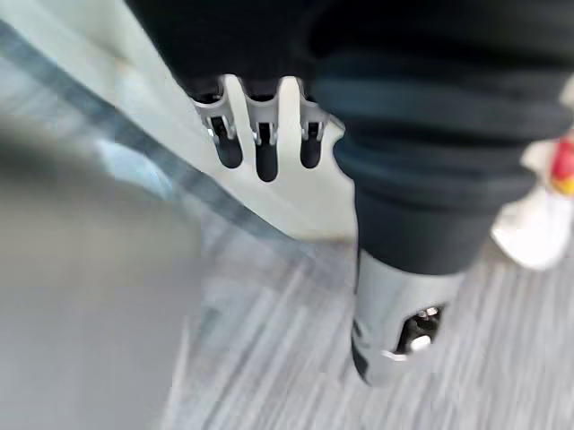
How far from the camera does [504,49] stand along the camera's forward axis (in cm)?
4.0

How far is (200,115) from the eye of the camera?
0.447 feet

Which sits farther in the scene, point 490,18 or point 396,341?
point 396,341

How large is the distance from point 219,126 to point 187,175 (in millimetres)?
531

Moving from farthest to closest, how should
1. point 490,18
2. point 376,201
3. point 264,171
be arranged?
point 264,171, point 376,201, point 490,18

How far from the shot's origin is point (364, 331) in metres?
0.083

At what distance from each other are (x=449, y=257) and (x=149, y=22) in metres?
0.089

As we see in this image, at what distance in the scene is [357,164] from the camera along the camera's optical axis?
0.203 feet

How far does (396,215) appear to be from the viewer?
0.060 meters

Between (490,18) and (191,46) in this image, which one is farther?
(191,46)

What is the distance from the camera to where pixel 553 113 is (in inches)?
1.79

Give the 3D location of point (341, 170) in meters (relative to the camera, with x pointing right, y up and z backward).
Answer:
(0.011, 0.013, -0.068)

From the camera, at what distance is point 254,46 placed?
6.2cm

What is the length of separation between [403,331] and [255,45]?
82 mm

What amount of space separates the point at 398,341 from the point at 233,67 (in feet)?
0.294

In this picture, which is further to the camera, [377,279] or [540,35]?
[377,279]

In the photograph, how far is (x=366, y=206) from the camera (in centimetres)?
6.6

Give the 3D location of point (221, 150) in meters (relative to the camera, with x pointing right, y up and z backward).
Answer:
(-0.045, 0.043, -0.165)

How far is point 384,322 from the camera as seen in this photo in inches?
3.02

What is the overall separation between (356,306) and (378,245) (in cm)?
2.7

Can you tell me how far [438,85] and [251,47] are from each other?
0.137ft

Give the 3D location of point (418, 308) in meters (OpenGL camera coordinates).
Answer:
(0.032, -0.023, -0.071)

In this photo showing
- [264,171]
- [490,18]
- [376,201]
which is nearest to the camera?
[490,18]
